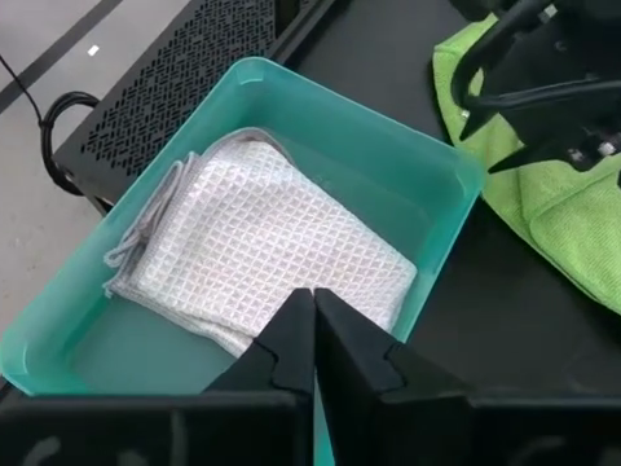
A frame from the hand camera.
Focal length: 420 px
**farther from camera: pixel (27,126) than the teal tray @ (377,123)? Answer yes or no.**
yes

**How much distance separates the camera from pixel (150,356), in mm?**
roughly 270 millimeters

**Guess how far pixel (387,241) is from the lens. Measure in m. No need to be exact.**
roughly 0.32 meters

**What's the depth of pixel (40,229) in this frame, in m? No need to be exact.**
roughly 1.16 meters

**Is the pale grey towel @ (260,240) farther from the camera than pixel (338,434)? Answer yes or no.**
yes

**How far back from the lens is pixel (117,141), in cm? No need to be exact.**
roughly 66 centimeters

